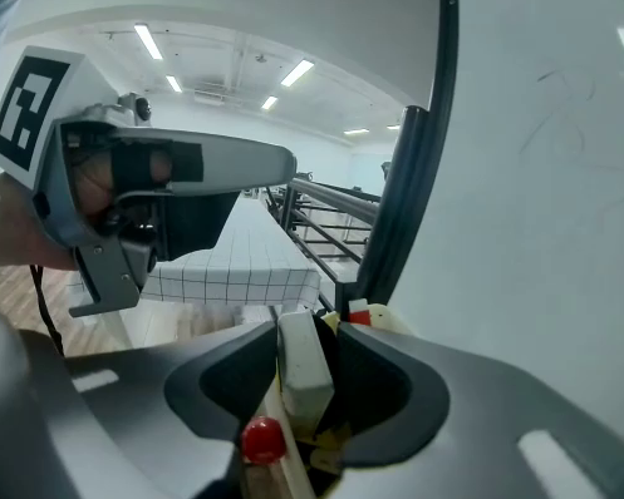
Judging from the image, how far is the point at (428, 299) from the point at (168, 275) (meters)?

0.63 m.

distance camera the spot seen at (303, 371)
(in meters)

0.09 m.

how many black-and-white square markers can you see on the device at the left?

one

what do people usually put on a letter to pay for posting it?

a postage stamp

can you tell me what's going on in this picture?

a gripper is holding a pale block above some small items, with another hand-held gripper at the left and a table with a checked cloth in a bright white room behind.

Estimate the distance that separates the spot seen at (303, 371) and the point at (377, 156). (in meters)

5.79 m.

what depth is the point at (373, 129) at
(in meters)

4.67 m.

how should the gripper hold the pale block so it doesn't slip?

squeeze it gently but firmly by its sides

